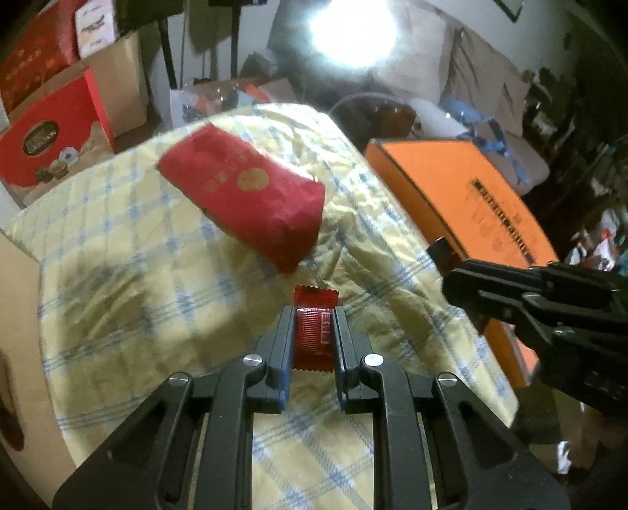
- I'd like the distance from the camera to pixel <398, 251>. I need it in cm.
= 18.0
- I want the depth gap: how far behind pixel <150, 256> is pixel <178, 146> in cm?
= 4.8
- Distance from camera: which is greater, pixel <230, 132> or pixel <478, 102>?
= pixel <478, 102>
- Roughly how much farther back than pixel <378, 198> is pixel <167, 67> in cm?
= 27.3
